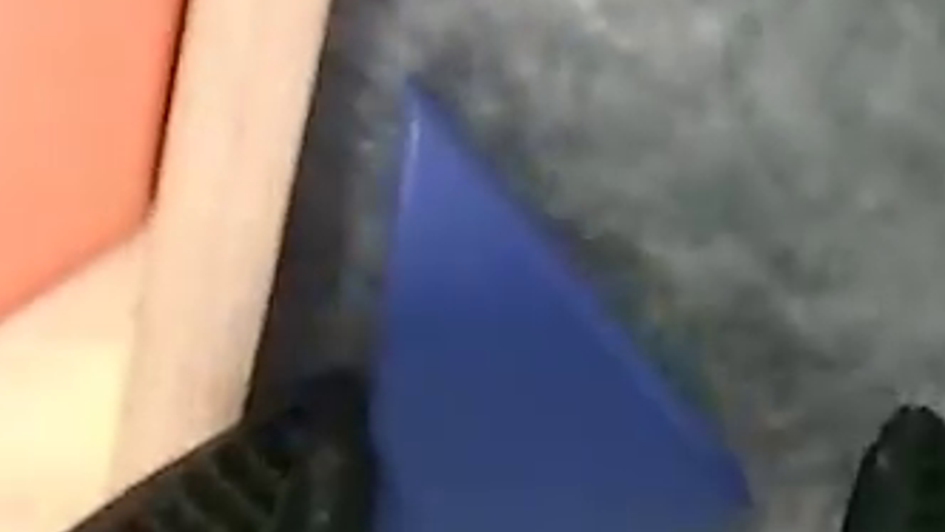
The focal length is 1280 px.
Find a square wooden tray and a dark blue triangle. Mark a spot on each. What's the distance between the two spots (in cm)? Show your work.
Square wooden tray: at (271, 44), depth ≈ 9.8 cm
Dark blue triangle: at (499, 388), depth ≈ 10.9 cm
Offset in the image plane ≈ 3.3 cm
Depth offset = 10.9 − 9.8 = 1.1 cm
Distance = √(offset in the image plane² + depth offset²) = √(3.3² + 1.1²) = 3.5 cm
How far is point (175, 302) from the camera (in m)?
0.106
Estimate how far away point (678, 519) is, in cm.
11.1
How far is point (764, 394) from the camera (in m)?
0.120
